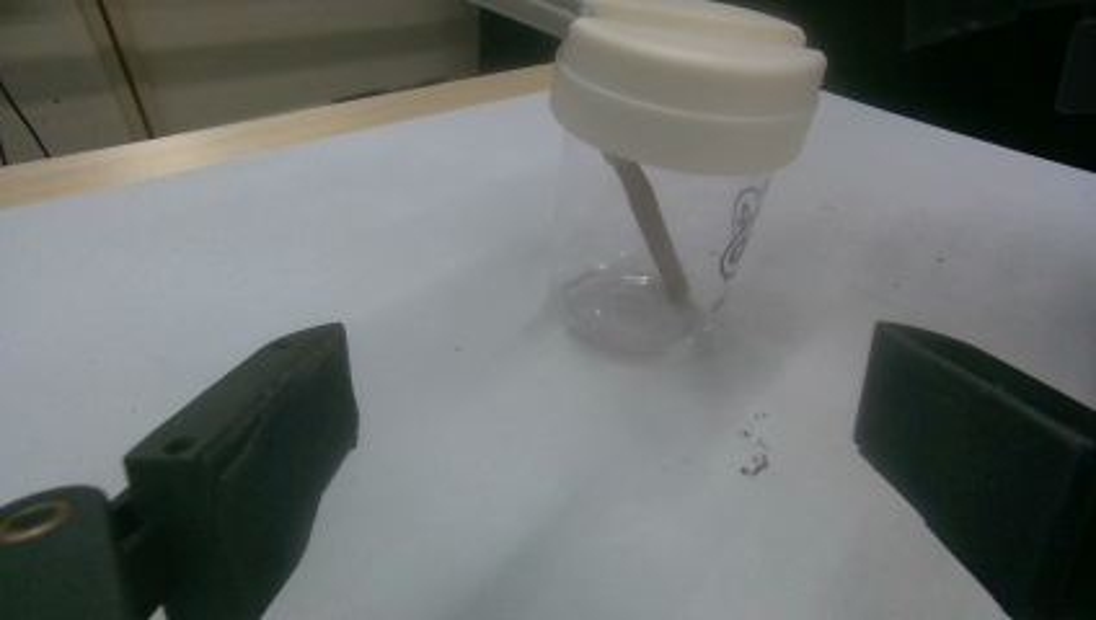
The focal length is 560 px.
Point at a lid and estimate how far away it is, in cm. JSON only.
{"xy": [686, 83], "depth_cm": 14.6}
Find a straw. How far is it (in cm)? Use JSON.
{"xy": [634, 179], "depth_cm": 16.7}
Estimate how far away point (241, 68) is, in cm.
127.9
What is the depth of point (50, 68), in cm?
104.3
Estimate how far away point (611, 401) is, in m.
0.204
